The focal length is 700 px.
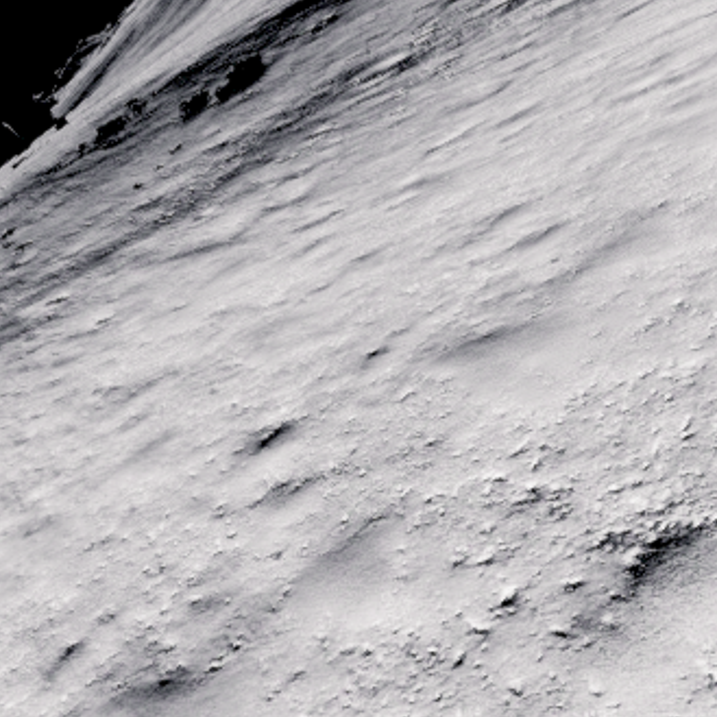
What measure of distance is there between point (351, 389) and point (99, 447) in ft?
13.9

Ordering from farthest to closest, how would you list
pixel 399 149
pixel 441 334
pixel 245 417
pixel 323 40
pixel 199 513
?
pixel 323 40
pixel 399 149
pixel 245 417
pixel 441 334
pixel 199 513

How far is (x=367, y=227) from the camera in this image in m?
11.8

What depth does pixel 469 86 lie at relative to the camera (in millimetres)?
16292

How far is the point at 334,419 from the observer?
7193 millimetres

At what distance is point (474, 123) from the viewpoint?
45.2 ft

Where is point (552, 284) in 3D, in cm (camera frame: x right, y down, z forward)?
(187, -78, 737)

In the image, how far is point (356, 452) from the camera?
655 centimetres

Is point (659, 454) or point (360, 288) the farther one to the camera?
point (360, 288)

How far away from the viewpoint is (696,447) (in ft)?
15.6

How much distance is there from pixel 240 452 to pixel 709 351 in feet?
14.5

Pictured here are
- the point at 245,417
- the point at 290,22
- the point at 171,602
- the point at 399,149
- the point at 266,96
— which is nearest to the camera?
the point at 171,602

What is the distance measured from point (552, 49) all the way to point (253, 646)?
14.2 meters

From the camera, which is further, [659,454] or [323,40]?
[323,40]

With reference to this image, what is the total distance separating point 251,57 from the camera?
100.0 ft

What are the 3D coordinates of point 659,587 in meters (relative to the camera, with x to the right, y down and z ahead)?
(1.52, 1.17, 4.08)

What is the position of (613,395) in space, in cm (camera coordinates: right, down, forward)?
(180, 24, 554)

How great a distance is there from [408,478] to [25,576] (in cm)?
467

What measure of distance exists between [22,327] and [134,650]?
13.6 meters

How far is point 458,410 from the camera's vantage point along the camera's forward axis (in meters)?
6.36

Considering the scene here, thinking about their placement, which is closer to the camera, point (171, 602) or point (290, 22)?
point (171, 602)

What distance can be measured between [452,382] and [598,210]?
296 cm

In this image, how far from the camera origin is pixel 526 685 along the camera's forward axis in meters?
3.96
